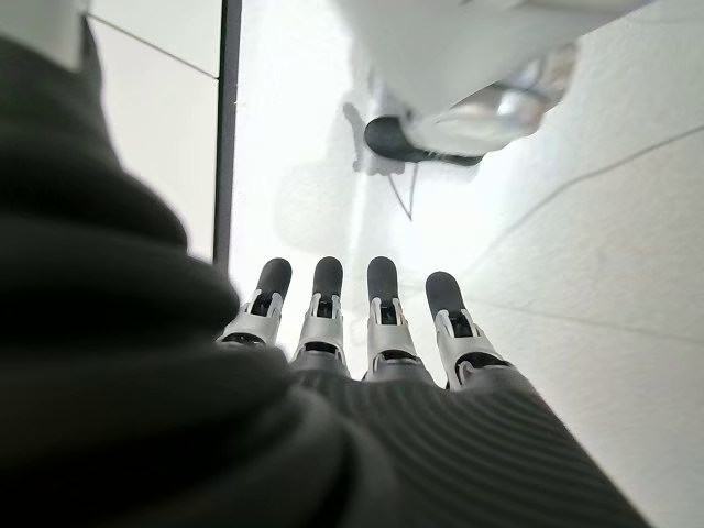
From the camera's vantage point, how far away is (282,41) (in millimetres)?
529

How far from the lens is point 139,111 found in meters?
0.361

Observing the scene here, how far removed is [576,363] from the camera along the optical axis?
1.662 ft

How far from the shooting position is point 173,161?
0.420m

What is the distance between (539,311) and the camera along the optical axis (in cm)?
50.2

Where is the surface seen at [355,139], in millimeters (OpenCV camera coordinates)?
(50, -210, 534)

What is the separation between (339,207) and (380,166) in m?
0.094

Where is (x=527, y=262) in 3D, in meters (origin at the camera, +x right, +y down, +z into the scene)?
(0.306, -0.008, 0.495)

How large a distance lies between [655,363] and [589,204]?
0.884 ft

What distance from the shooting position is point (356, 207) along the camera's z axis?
55.5cm

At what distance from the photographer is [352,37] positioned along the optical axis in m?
0.506

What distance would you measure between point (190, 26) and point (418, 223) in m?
0.415

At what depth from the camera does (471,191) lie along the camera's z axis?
49.7 cm

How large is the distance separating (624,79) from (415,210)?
1.024ft

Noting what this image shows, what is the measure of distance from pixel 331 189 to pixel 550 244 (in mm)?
346

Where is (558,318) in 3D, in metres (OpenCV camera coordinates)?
(0.356, 0.078, 0.499)

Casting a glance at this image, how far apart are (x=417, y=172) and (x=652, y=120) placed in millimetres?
308

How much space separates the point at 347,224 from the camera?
0.567m
